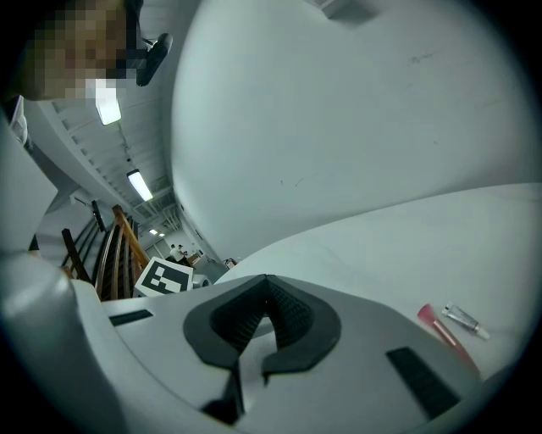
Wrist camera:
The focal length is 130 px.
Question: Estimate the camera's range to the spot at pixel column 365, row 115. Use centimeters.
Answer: 23 centimeters, roughly.

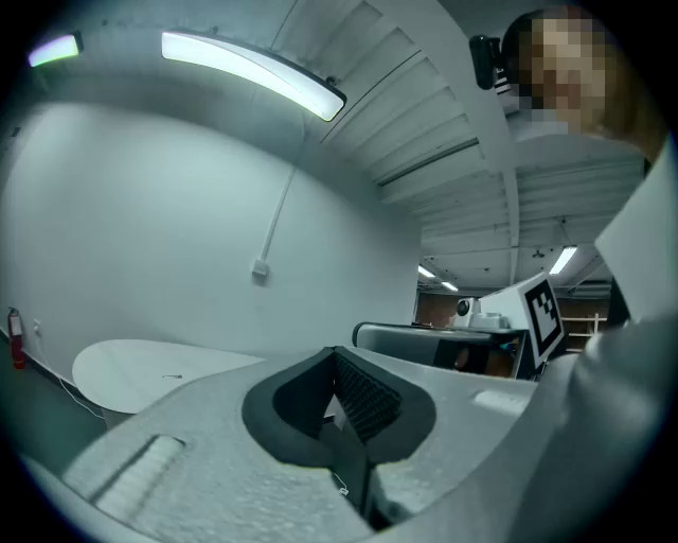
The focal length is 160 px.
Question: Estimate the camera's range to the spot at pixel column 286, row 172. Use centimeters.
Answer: 109 centimeters, roughly.

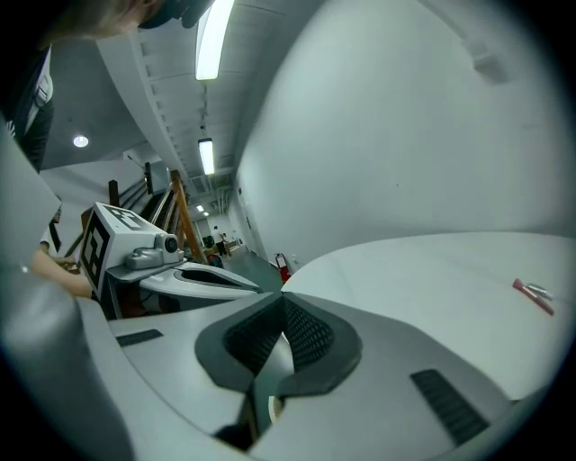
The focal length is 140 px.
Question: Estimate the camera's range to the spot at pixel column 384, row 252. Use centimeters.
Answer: 43 centimeters, roughly.

